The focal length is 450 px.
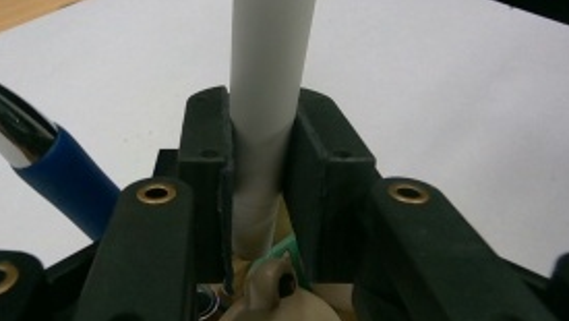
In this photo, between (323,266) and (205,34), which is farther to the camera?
(205,34)

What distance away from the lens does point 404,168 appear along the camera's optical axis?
0.841 ft

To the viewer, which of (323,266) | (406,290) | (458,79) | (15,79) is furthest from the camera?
(458,79)

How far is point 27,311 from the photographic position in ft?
0.18

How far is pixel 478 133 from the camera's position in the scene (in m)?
0.28

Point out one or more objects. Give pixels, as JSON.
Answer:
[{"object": "white pen", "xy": [278, 11]}]

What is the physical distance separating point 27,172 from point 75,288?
2.0 centimetres

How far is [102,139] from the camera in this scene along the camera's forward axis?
0.25 meters

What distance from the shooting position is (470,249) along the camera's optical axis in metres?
0.07

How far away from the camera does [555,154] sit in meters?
0.28

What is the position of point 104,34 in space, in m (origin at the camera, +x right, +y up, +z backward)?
(-0.134, 0.094, -0.318)

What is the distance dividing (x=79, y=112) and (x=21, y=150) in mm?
215

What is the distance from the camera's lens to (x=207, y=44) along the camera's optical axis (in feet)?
1.05

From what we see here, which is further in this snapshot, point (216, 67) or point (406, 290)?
point (216, 67)

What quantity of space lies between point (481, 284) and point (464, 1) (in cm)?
38.9

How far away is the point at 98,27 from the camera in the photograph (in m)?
0.32

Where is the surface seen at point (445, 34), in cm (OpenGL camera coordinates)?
(12.1, 9.6, -35.7)

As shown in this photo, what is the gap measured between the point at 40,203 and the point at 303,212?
0.17m
